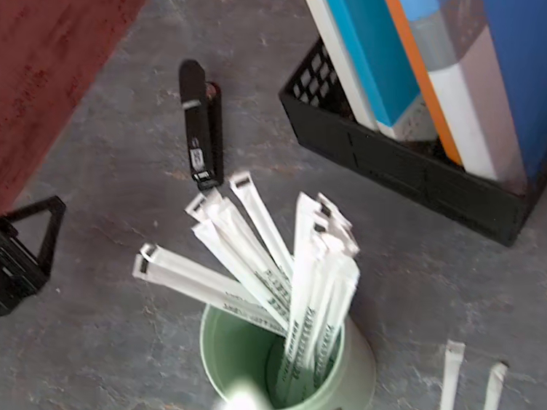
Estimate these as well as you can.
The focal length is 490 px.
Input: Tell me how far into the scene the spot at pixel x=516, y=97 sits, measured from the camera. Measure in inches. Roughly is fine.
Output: approx. 15 in
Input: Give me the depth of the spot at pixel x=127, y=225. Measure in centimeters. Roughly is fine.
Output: approx. 61 cm
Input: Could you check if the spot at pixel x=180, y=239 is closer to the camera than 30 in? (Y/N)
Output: Y
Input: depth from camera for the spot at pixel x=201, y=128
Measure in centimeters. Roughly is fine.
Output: approx. 58 cm
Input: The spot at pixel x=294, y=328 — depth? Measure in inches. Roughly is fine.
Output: approx. 14 in
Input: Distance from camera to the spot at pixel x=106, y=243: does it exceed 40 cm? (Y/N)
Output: Y
